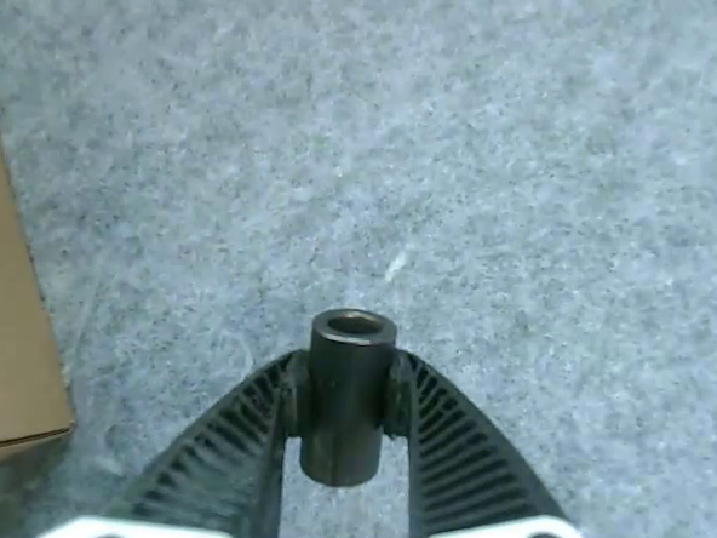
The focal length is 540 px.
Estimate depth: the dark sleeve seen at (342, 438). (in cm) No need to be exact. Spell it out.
Twelve centimetres.
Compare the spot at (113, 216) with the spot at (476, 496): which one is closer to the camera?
The spot at (476, 496).
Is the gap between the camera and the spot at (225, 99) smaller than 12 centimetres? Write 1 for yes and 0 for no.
0
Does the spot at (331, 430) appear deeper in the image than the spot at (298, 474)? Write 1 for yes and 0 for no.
0
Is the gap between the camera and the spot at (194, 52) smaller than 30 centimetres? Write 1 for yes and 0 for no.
1
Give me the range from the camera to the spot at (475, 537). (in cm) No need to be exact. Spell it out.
Seven centimetres.
